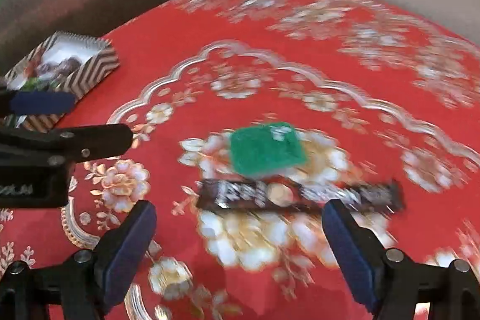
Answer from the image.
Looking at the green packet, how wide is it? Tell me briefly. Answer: 0.053 m wide.
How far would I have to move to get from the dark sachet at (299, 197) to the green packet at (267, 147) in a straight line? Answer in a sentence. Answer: It comes to 0.043 m.
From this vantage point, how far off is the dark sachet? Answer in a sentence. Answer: I'd estimate 0.166 m.
